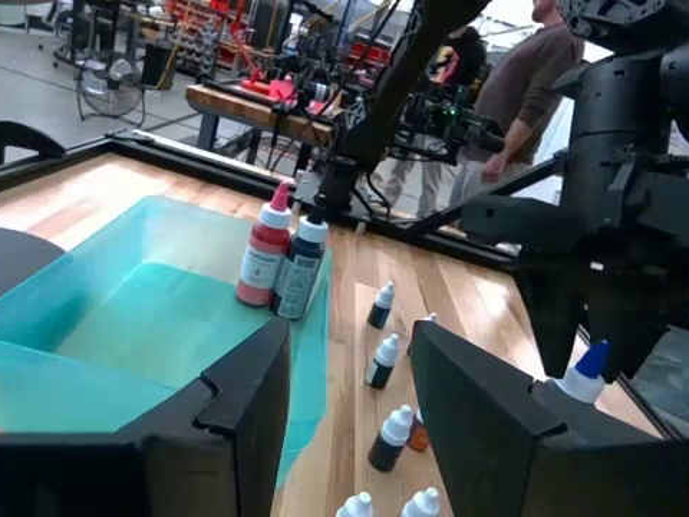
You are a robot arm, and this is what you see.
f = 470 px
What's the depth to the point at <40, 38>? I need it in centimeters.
390.5cm.
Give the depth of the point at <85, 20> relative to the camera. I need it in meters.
3.316m.
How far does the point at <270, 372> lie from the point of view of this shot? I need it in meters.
0.077m.
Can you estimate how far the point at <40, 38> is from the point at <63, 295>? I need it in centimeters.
477.1cm.
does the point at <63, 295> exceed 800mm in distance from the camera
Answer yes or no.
No.
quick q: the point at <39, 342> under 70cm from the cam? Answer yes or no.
Yes.
